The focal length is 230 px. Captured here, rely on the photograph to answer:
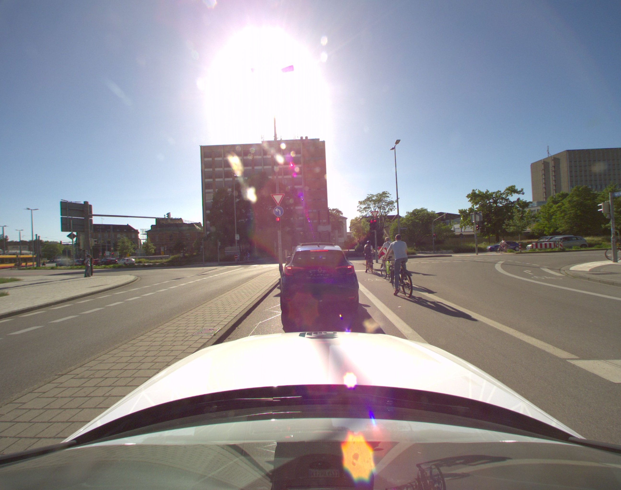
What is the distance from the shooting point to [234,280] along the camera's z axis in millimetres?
10797

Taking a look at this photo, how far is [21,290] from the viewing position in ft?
41.0

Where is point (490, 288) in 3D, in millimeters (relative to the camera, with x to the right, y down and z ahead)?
(5768, 1445, 7613)

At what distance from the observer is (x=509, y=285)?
8.10 m

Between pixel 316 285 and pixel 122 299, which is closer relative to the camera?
pixel 316 285

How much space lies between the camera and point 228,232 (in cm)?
5259

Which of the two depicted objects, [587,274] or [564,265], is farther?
[564,265]

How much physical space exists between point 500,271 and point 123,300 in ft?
51.4

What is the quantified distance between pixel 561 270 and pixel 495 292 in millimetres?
7012

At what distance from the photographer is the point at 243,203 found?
50198 millimetres

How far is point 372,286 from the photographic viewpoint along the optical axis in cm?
832

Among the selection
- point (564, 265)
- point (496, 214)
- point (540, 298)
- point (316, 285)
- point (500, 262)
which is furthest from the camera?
point (496, 214)

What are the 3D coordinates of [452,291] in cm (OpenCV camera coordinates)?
(433, 148, 733)

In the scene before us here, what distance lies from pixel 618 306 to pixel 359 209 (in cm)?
6443

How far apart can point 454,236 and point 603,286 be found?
1816 inches

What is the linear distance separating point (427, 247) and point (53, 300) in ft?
158

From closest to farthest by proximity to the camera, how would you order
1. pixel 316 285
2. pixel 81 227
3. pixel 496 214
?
pixel 316 285
pixel 81 227
pixel 496 214

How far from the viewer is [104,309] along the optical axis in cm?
665

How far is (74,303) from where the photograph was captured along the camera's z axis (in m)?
7.75

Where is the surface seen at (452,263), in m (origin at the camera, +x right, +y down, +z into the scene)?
(9.11, 1.28, 15.34)

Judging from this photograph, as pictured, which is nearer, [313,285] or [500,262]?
[313,285]

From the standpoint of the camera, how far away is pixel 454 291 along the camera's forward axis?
732cm

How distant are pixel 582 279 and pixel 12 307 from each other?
1984cm
